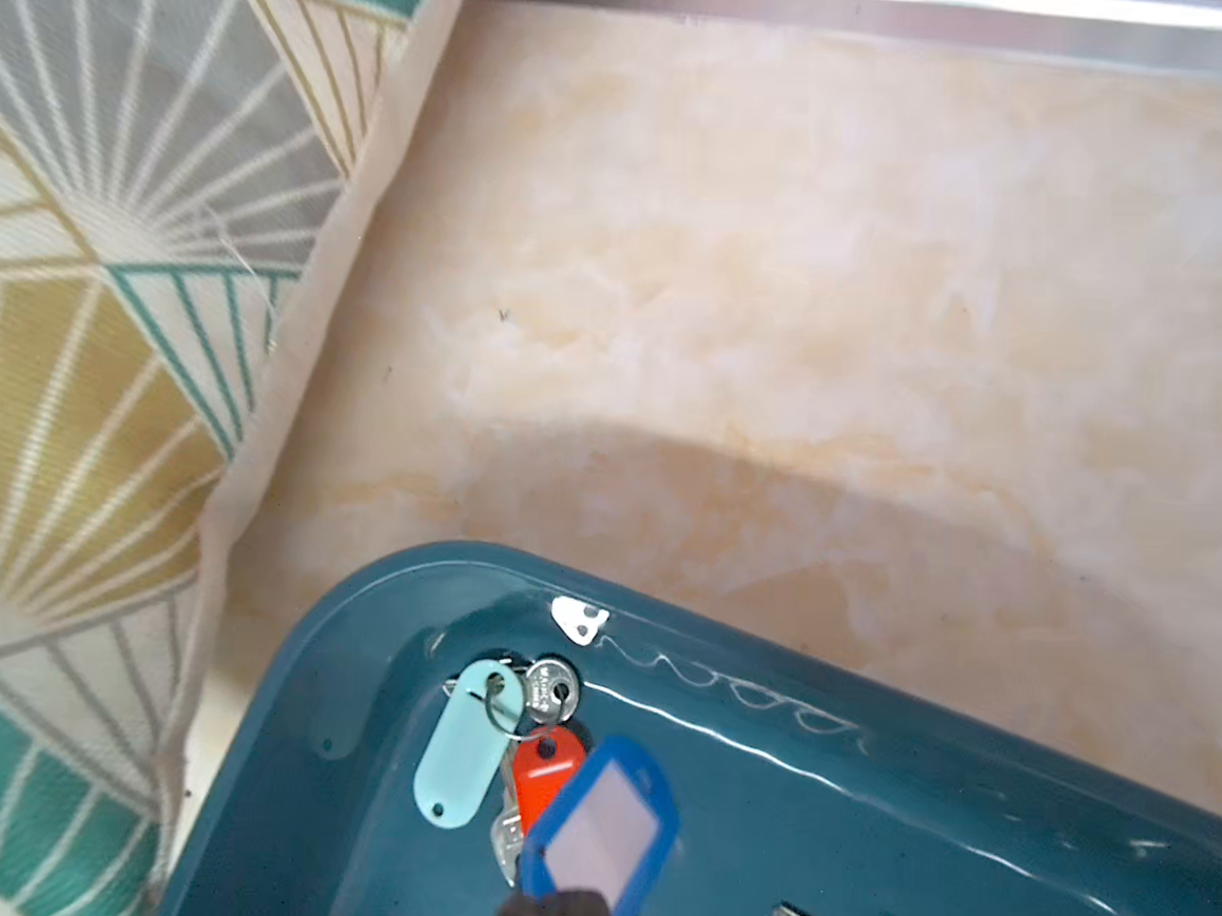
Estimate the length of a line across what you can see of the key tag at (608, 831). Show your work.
Actual span ≈ 3.5 cm
Edge pixels: (552, 805), (666, 859)
Apparent span = √((666 − 552)² + (859 − 805)²) = 126 px
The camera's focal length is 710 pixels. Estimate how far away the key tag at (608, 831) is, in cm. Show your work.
Distance from the camera = focal length × actual span ÷ apparent span = 710 × 3.5 ÷ 126 = 19.7 cm
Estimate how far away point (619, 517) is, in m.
0.232
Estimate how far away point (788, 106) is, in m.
0.260
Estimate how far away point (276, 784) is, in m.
0.177
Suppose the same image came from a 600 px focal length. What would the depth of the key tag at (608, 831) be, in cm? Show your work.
Distance from the camera = focal length × actual span ÷ apparent span = 600 × 3.5 ÷ 126 = 16.7 cm
